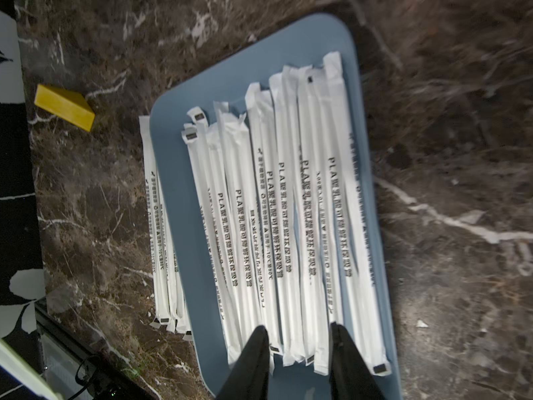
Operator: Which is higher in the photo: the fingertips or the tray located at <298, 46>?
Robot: The tray located at <298, 46>.
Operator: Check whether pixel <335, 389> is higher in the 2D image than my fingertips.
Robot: No.
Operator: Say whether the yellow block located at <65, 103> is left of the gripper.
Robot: Yes.
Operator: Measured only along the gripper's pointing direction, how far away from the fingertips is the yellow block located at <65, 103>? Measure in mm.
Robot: Approximately 254mm.
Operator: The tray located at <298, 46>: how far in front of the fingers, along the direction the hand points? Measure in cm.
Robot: 12.6cm forward.
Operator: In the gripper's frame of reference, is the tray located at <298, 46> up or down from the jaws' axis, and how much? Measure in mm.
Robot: 111mm up.
